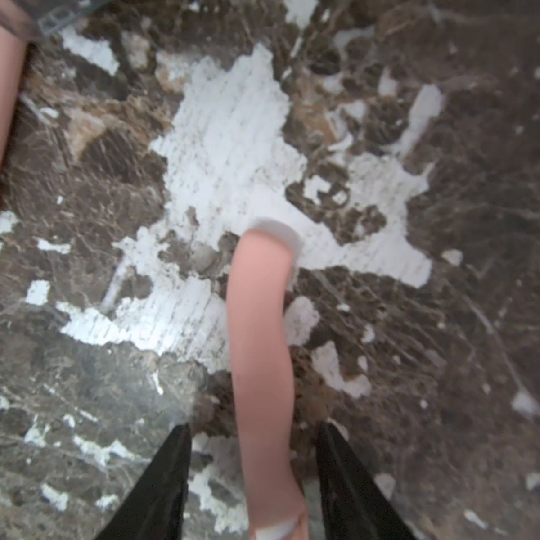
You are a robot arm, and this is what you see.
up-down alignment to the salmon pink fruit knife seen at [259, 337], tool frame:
0.03 m up
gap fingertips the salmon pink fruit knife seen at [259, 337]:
0.03 m
